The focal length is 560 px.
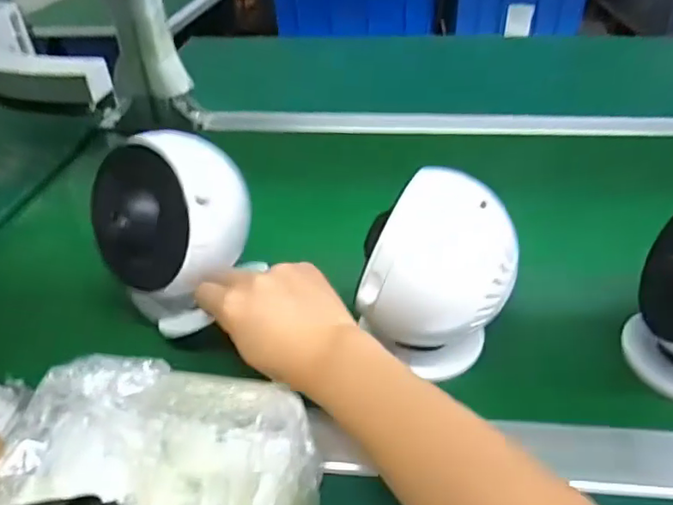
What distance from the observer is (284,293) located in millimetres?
302

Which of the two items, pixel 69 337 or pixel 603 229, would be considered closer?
pixel 69 337

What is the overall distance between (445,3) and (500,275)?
2.07m

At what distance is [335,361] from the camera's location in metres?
0.29

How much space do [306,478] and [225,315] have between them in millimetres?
101

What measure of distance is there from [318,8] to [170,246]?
1705mm

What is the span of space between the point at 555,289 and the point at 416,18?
57.11 inches

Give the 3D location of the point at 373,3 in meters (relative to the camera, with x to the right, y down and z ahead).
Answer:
(0.123, -0.824, 1.837)

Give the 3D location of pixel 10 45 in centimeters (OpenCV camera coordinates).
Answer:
(-61.0, -38.7, 104.1)

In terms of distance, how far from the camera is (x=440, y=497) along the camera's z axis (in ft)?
0.71

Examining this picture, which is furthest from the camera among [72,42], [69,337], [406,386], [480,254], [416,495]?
[72,42]

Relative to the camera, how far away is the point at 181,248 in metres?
0.34

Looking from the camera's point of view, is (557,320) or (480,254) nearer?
(480,254)

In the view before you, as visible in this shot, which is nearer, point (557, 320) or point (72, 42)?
point (557, 320)

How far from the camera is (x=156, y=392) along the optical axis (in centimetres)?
27.2

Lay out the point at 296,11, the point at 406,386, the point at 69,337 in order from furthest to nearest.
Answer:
the point at 296,11 > the point at 69,337 > the point at 406,386

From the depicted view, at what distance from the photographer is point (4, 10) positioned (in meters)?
1.04

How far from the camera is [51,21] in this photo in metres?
1.22

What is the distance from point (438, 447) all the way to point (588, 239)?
482 mm

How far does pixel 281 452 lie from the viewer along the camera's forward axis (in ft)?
0.78

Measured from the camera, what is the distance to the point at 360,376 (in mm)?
277

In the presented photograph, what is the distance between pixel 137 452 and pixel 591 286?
541 millimetres

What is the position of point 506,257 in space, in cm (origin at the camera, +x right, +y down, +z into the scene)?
(9.7, 0.3, 31.5)
